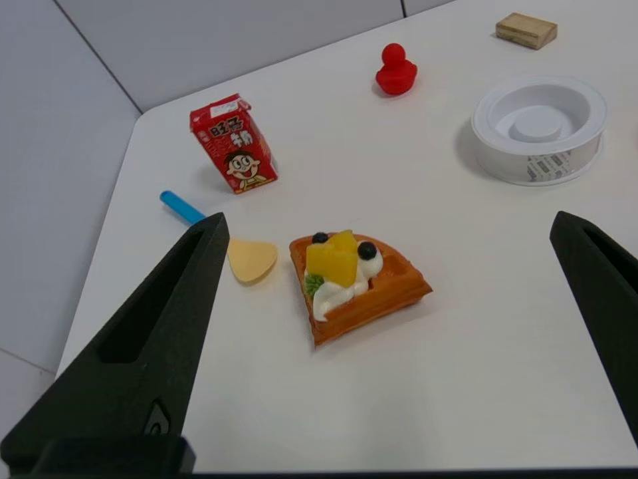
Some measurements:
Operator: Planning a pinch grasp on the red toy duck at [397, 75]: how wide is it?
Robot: 3.7 cm
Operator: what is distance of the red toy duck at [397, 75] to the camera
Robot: 45.8 cm
